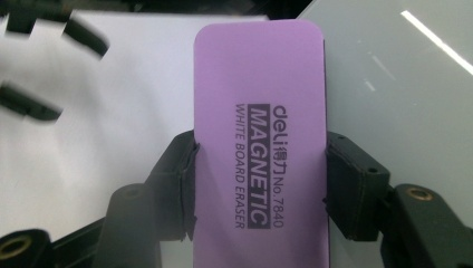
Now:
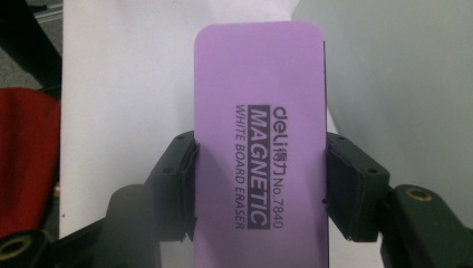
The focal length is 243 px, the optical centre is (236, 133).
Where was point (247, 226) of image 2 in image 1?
moved
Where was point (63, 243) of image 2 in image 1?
on the gripper
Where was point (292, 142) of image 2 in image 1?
moved
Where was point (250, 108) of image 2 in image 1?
moved
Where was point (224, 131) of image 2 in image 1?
moved
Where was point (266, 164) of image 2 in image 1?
moved
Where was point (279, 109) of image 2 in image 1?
moved
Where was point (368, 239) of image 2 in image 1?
on the gripper
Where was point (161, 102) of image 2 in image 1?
out of view
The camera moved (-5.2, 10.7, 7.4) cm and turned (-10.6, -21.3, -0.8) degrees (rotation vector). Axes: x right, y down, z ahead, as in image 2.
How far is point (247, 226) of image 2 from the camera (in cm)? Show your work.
In image 1: it moved, so can't triangulate
Estimated depth: about 8.6 cm
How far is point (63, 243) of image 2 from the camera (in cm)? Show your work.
In image 1: it moves with the camera, so can't triangulate
Estimated depth: about 5.7 cm
